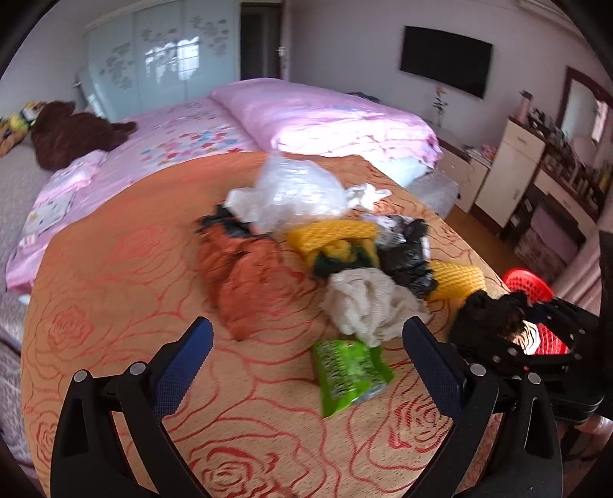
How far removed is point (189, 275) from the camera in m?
0.209

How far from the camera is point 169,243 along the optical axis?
236 mm

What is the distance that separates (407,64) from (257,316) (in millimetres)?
2508

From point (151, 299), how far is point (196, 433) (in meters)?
0.127

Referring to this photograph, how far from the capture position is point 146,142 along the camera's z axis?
89.0 centimetres

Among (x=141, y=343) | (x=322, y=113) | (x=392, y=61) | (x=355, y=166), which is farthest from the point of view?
(x=392, y=61)

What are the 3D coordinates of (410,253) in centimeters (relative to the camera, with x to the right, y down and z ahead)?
(9.3, -0.1, 19.8)

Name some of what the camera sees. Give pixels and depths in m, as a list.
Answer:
- green snack packet [349, 372]: 0.134 m

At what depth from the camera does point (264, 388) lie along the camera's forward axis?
0.484ft

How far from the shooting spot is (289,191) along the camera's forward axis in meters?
0.197

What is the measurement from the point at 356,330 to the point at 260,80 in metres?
2.201

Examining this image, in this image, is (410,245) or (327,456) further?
(410,245)

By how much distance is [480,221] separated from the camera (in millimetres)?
1358

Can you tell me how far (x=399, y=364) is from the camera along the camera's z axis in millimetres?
165

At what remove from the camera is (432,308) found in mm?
204

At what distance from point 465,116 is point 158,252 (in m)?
2.193

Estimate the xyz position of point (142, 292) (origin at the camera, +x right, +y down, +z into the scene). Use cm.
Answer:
(-16.0, 3.6, 18.8)

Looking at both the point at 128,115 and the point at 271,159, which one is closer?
the point at 271,159
